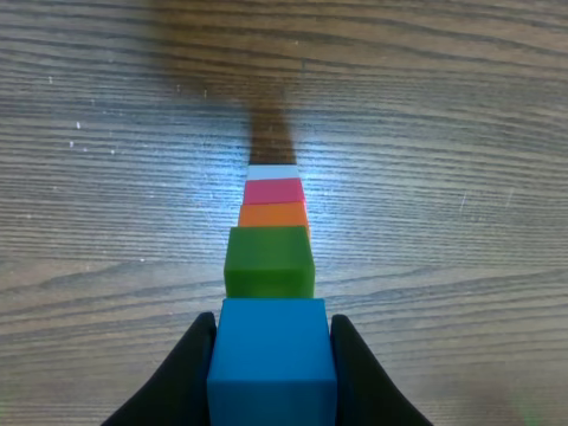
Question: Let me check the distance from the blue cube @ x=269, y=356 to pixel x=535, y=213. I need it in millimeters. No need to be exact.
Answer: 211 mm

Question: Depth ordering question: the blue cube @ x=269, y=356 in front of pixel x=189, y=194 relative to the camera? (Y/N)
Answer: Y

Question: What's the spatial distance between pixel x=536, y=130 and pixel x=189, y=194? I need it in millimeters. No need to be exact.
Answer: 186 mm

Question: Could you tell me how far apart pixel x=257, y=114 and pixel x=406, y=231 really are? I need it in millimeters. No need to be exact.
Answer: 108 mm

